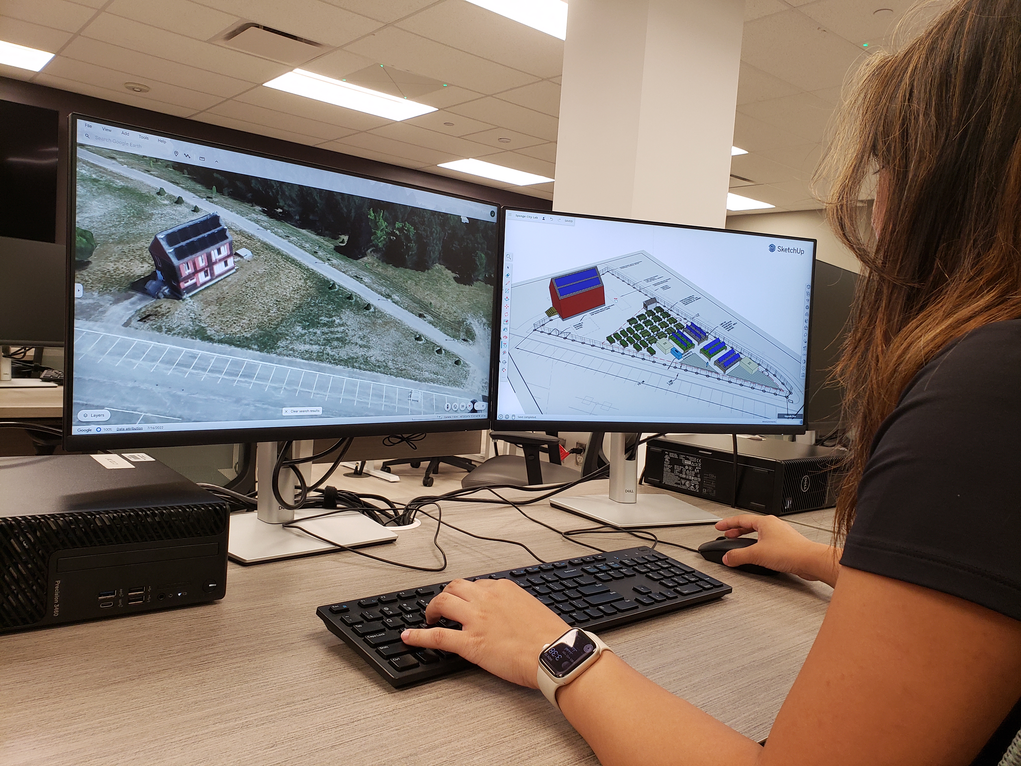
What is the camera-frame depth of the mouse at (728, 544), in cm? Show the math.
Edges: (698, 549), (778, 572)
Physical span across the line of sight ≈ 10.6 cm
Span in the image = √((778 - 698)² + (572 - 549)²) = 83 px
Focal length ≈ 770 px
Depth = focal length · physical span / span in the image = 770 · 10.6 / 83 = 98.3 cm
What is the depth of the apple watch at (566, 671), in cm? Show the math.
Edges: (592, 632), (541, 691)
Physical span across the line of sight ≈ 5.5 cm
Span in the image = √((592 - 541)² + (691 - 632)²) = 78 px
Depth = focal length · physical span / span in the image = 770 · 5.5 / 78 = 54.3 cm
